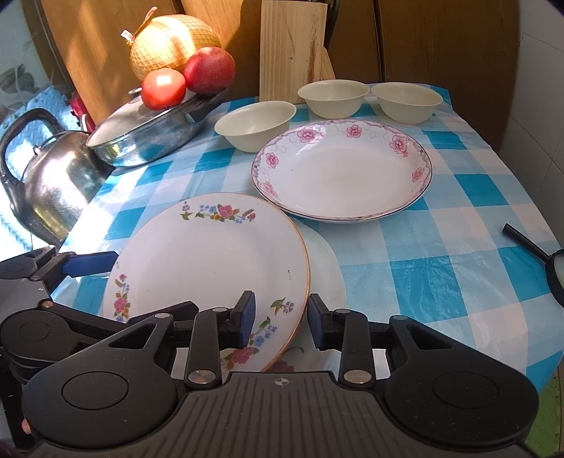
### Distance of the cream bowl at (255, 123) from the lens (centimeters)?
36.9 centimeters

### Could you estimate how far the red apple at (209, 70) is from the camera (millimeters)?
319 millimeters

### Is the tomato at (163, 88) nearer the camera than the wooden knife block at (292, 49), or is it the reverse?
The tomato

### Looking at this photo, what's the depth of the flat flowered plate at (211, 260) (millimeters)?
179 millimeters

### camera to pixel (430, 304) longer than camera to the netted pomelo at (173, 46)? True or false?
False

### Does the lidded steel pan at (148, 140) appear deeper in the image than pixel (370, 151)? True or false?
True

